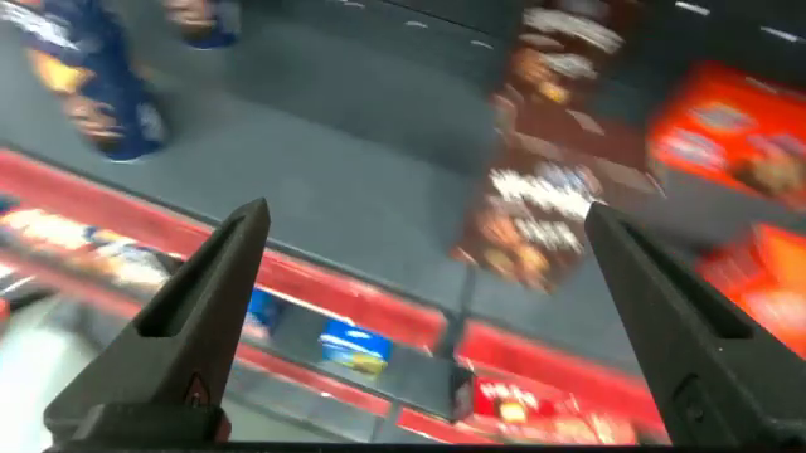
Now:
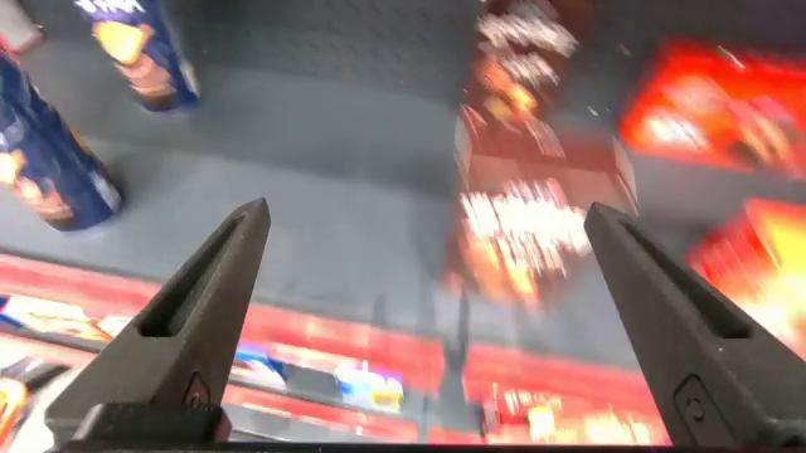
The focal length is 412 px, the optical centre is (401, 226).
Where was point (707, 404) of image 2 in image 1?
on the gripper
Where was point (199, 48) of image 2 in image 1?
out of view
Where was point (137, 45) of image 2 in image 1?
out of view
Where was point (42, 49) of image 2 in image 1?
out of view
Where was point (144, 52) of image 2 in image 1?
out of view
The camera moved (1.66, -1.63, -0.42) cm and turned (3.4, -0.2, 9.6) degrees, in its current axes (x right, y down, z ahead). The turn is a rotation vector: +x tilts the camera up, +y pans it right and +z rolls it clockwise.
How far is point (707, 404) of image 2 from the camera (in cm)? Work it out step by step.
Same point in image 1: it moves with the camera, so can't triangulate
Estimated depth ≈ 7.5 cm
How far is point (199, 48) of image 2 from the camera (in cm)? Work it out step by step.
Same point in image 1: out of view, so can't triangulate
Estimated depth ≈ 49.9 cm
